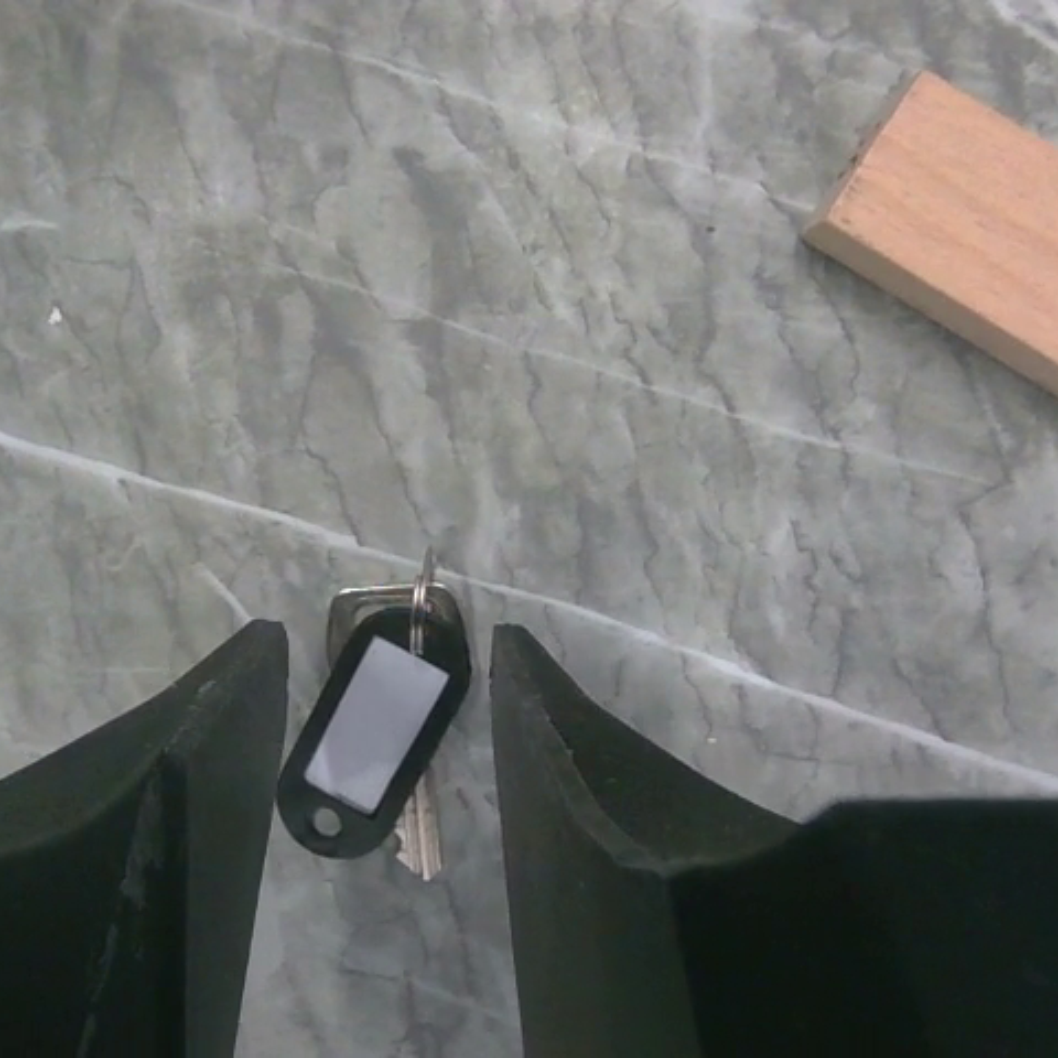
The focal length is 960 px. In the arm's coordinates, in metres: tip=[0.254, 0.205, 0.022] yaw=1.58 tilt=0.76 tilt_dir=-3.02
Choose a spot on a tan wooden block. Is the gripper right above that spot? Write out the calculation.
Tan wooden block: at (975, 221)
Where the gripper would land: (393, 625)
Error right in the image ≈ 0.085 m
Error up in the image ≈ 0.063 m
Image right, in the arm's axes = (cos(yaw), sin(yaw)) = (cos(1.58), sin(1.58)) = (-0.009, 1.000)
Image up, in the arm's axes = (-sin(yaw), cos(yaw)) = (-1.000, -0.009)
Move = error right × image right + error up × image up = 0.085 × (-0.009, 1.000) + 0.063 × (-1.000, -0.009) = (-0.064, 0.084) m
New position = tip + move = (0.254, 0.205) + (-0.064, 0.084) = (0.190, 0.289) m
Distance to move = √((-0.064)² + 0.084²) = 0.106 m
Lined up (within 0.02 m)? 0.106 ≥ 0.02, so no
